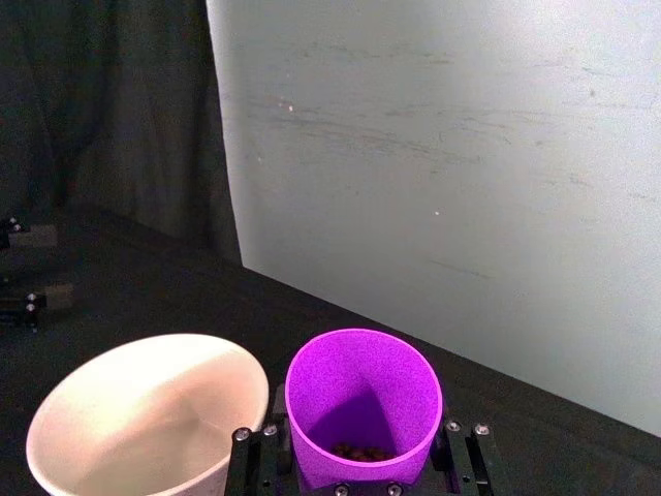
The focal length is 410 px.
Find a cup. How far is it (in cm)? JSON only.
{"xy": [140, 423], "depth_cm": 29.8}
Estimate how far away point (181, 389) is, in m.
0.309
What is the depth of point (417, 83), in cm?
65.0
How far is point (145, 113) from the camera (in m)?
0.805
